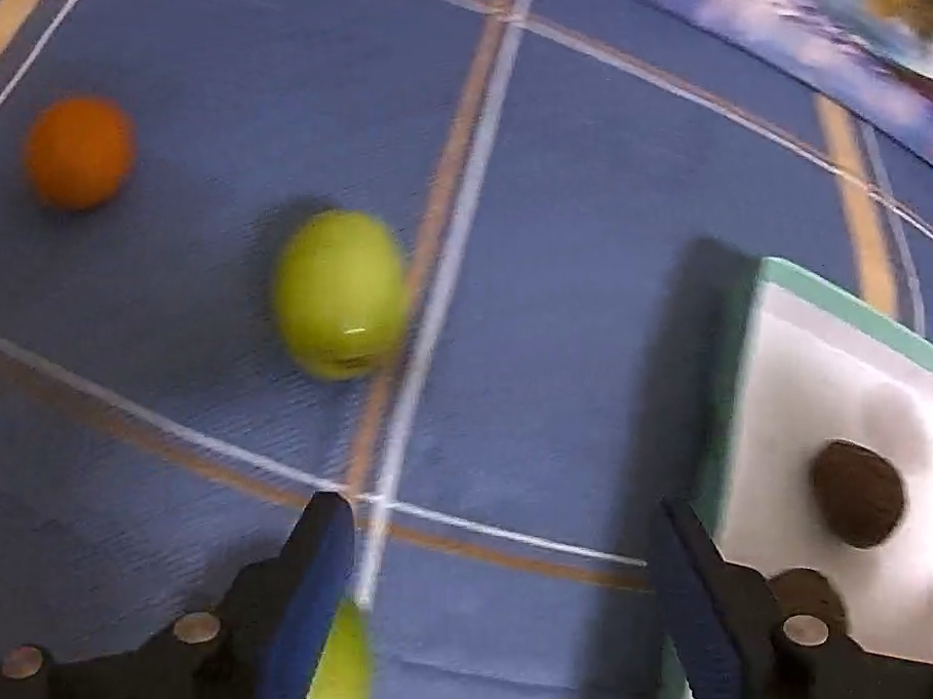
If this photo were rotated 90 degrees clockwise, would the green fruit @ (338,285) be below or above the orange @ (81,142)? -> below
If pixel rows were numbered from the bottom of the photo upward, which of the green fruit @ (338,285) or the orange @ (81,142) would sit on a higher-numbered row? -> the orange
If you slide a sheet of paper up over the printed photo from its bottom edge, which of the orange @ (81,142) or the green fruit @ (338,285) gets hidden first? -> the green fruit
